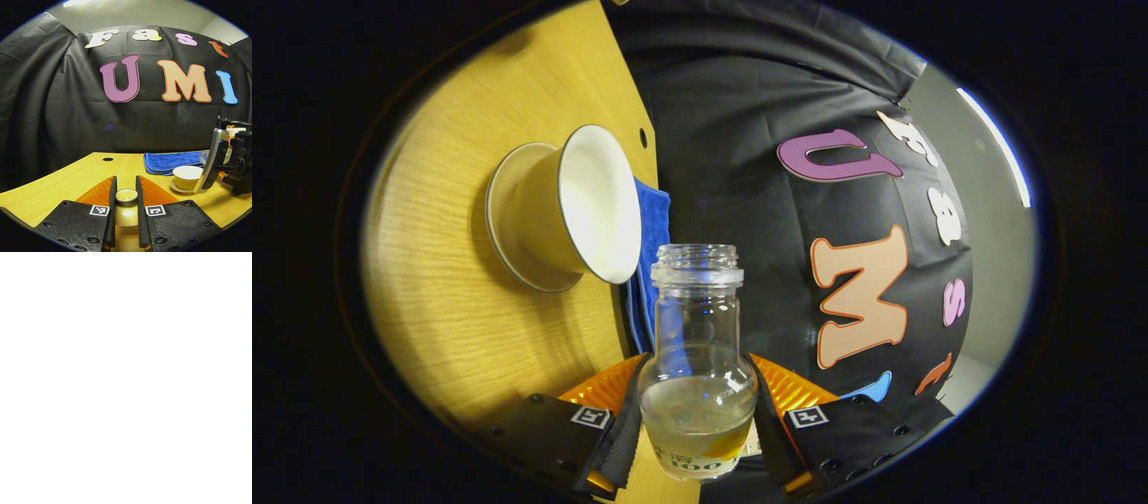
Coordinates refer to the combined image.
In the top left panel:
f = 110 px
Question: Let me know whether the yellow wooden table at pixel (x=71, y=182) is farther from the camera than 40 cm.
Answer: no

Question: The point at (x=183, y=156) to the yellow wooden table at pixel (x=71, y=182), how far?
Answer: about 42.6 cm

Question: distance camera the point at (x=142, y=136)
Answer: about 62.6 cm

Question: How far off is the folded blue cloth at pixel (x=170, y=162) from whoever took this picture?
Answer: about 37.9 cm

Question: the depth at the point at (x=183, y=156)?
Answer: about 40.5 cm

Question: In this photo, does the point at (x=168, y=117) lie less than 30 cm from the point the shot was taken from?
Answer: no

